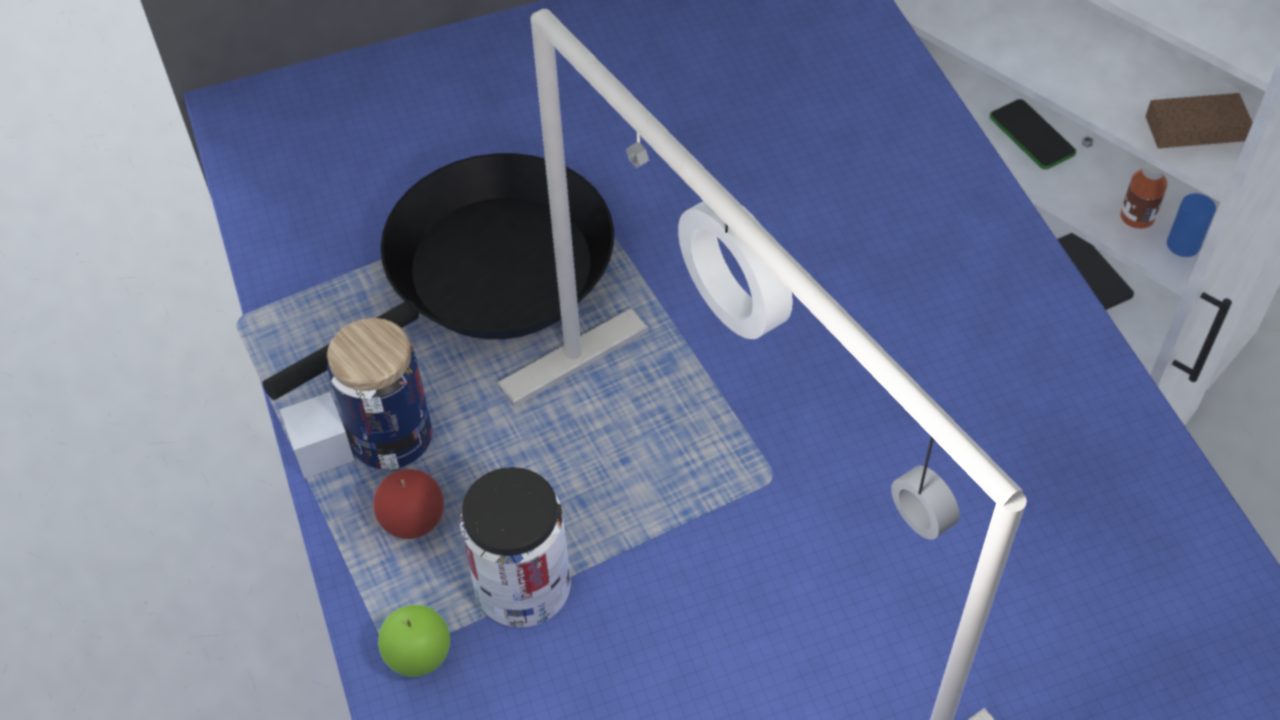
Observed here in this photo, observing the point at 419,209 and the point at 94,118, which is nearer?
the point at 419,209

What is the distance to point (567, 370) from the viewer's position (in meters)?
1.564

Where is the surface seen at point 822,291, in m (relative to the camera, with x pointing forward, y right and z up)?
(1.049, 0.121, 0.045)

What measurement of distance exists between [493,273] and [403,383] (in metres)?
0.262

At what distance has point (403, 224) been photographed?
65.25 inches

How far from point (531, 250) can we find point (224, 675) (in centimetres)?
95.2

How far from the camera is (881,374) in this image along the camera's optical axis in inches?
39.84

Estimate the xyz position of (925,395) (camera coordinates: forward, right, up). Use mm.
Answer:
(998, 180, -22)

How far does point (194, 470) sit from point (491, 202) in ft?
3.254

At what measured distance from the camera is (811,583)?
56.40 inches

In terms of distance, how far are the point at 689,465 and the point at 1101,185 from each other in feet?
4.057

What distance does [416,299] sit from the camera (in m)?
1.617

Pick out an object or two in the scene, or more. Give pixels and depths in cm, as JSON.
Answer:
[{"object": "pan", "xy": [481, 253], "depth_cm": 166.5}]

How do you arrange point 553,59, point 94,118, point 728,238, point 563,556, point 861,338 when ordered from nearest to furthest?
1. point 861,338
2. point 728,238
3. point 553,59
4. point 563,556
5. point 94,118

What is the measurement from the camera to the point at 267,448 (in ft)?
8.171

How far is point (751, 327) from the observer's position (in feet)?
3.839

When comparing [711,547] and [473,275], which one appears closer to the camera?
[711,547]

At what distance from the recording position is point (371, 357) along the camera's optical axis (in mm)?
1412
